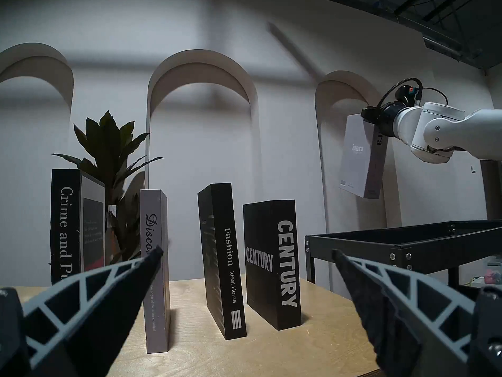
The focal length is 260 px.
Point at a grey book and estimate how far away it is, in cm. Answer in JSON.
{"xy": [153, 200], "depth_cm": 37.2}
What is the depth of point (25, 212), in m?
1.516
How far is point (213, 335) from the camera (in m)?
0.407
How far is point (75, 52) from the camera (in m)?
1.577
